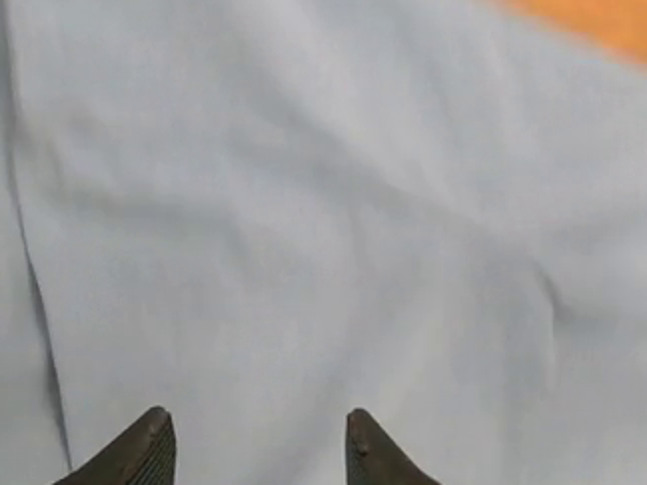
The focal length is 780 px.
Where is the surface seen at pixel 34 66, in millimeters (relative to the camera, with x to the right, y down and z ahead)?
(-91, -55, 248)

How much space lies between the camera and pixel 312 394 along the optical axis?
28.9cm

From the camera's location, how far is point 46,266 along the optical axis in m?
0.247

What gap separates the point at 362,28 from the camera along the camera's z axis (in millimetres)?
308

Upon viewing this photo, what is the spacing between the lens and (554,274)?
0.353 metres

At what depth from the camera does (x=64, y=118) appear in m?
0.252

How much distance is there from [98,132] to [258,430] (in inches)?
4.65

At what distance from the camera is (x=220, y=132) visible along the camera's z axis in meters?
0.278

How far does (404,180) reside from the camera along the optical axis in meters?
0.307

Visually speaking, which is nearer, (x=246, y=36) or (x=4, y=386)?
(x=4, y=386)

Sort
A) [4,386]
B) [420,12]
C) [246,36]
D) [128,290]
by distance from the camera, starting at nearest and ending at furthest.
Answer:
[4,386] → [128,290] → [246,36] → [420,12]

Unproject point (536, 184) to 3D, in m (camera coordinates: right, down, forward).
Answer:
(0.092, -0.024, 0.348)

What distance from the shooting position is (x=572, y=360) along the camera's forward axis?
0.359 m

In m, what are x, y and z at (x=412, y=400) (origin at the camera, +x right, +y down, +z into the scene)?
(0.035, 0.062, 0.305)

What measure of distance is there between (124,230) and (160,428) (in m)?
0.140

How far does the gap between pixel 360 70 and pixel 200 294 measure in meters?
0.106

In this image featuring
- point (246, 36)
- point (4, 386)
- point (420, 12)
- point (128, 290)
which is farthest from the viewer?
point (420, 12)

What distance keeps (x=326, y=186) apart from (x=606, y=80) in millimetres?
156

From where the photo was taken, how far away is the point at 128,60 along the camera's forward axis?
26.3cm

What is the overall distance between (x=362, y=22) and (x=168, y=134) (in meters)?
0.090

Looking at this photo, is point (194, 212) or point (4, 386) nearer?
point (4, 386)

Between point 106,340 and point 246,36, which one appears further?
point 246,36

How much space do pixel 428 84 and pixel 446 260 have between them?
0.232 feet
